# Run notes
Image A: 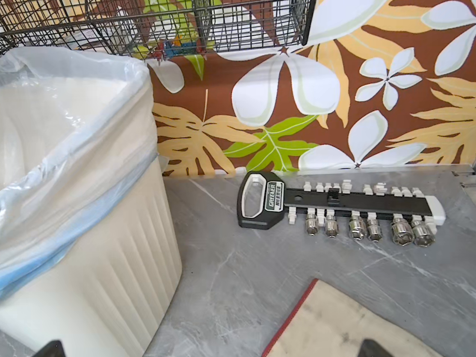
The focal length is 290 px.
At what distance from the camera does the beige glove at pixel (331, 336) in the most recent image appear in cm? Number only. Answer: 35.5
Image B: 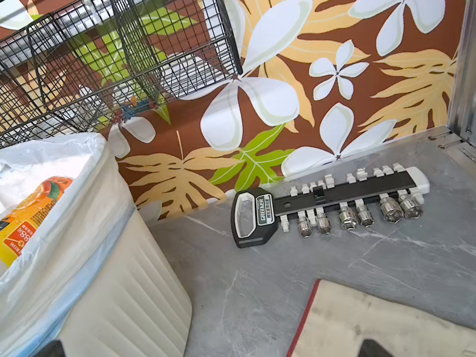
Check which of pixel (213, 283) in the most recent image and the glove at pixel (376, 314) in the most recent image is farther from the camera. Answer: pixel (213, 283) in the most recent image
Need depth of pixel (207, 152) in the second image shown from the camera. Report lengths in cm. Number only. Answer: 58.2
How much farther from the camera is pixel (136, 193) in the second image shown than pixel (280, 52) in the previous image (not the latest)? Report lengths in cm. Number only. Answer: 13.5
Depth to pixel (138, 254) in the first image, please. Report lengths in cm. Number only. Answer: 28.7
